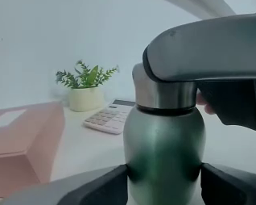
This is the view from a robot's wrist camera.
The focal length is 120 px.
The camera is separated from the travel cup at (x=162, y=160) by 2.7 in.
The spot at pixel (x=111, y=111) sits 13.6 in from the camera.
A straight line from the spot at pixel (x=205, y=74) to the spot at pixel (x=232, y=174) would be 2.4 in long.
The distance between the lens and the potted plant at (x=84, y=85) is 17.8 in.
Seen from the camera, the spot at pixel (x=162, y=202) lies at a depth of 3.1 in.
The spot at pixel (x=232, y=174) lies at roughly 1.8 in from the camera.
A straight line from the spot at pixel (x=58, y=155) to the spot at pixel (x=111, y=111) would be 6.9 in long.
